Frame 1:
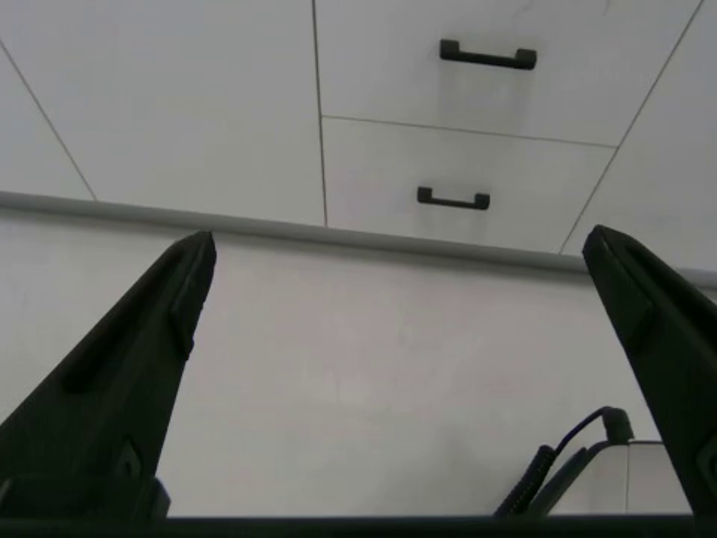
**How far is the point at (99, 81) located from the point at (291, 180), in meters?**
0.263 m

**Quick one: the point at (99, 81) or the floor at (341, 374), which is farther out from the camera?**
the floor at (341, 374)

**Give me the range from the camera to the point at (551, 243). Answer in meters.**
0.718 m

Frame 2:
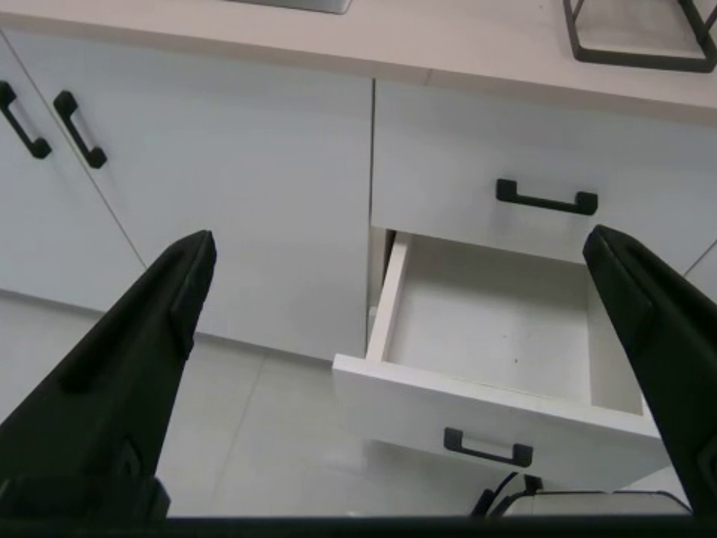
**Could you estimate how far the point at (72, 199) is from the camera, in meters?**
0.715 m

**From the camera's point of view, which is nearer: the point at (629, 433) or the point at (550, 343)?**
the point at (629, 433)

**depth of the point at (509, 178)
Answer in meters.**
0.498 m

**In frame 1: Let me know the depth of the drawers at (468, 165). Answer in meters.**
0.627 m

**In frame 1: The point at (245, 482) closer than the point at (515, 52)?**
no

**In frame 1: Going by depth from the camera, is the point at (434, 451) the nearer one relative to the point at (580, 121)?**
no

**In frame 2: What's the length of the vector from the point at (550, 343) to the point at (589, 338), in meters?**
0.058 m

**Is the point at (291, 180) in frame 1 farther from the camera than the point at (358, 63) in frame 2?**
yes

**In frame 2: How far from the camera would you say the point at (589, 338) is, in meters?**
0.700 m

